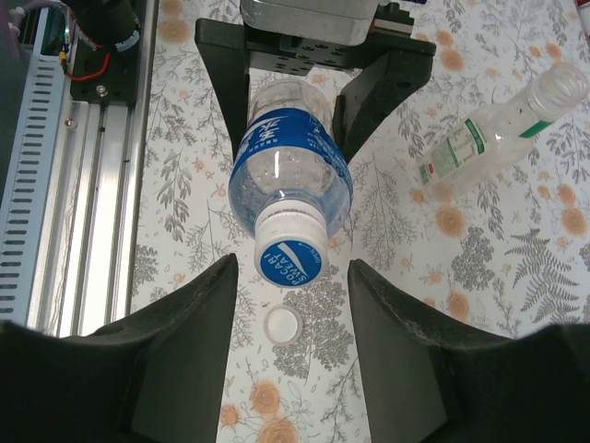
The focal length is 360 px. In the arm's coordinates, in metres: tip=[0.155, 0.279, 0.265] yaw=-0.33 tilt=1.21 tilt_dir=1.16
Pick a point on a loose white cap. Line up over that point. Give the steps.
Loose white cap: at (282, 325)
Spot straight below the gripper: (292, 266)
Gap right in the image ≈ 0.040 m (measured in the arm's xy plane; from this camera angle, the point appears left of the landing spot)
Gap up in the image ≈ -0.011 m
Image right, in the arm's axes = (cos(yaw), sin(yaw)) = (cos(-0.33), sin(-0.33)) = (0.946, -0.324)
Image up, in the arm's axes = (-sin(yaw), cos(yaw)) = (0.324, 0.946)
Move = gap right × image right + gap up × image up = 0.040 × (0.946, -0.324) + (-0.011) × (0.324, 0.946) = (0.034, -0.023) m
Goal = tip + move = (0.155, 0.279) + (0.034, -0.023) = (0.189, 0.256) m
Length of the move = √(0.034² + (-0.023)²) = 0.041 m
Already lined up (within 0.02 m)? 0.041 ≥ 0.02, so no
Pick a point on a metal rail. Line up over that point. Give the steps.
Metal rail: at (83, 184)
Spot straight below the gripper: (292, 266)
Gap right in the image ≈ -0.183 m
Gap up in the image ≈ 0.134 m
Image right, in the arm's axes = (cos(yaw), sin(yaw)) = (cos(-0.33), sin(-0.33)) = (0.946, -0.324)
Image up, in the arm's axes = (-sin(yaw), cos(yaw)) = (0.324, 0.946)
Move = gap right × image right + gap up × image up = -0.183 × (0.946, -0.324) + 0.134 × (0.324, 0.946) = (-0.130, 0.186) m
Goal = tip + move = (0.155, 0.279) + (-0.130, 0.186) = (0.025, 0.465) m
Length of the move = √((-0.130)² + 0.186²) = 0.227 m
Already lined up (within 0.02 m)? 0.227 ≥ 0.02, so no
